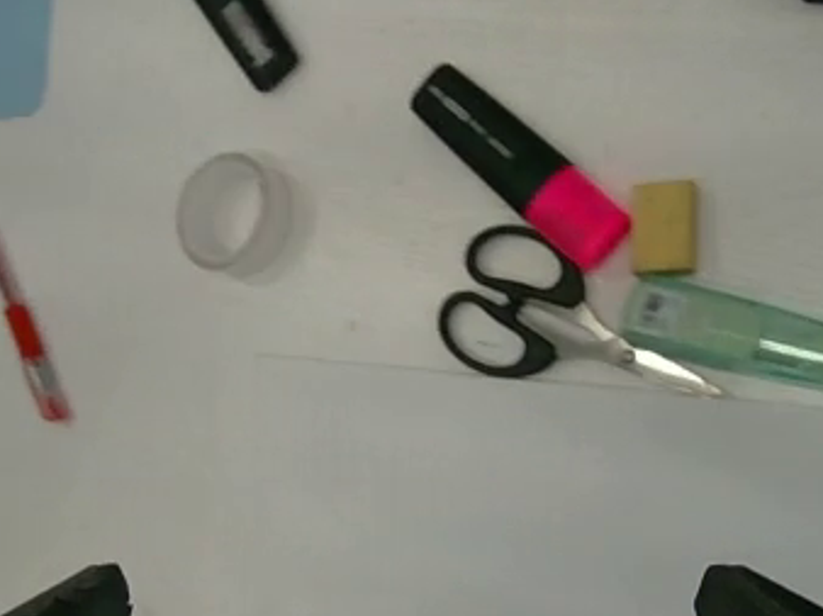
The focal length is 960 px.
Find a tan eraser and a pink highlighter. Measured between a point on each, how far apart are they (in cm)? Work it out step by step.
Tan eraser: at (661, 205), depth ≈ 34.5 cm
Pink highlighter: at (483, 132), depth ≈ 37.1 cm
Difference across the image ≈ 7.1 cm
Depth difference = 37.1 - 34.5 = 2.6 cm
Distance = √(difference across the image² + depth difference²) = √(7.1² + 2.6²) = 7.6 cm
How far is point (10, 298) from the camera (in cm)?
48.7
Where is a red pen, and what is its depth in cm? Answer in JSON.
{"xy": [37, 366], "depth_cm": 47.7}
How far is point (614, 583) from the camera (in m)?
0.358
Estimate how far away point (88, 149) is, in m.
0.471
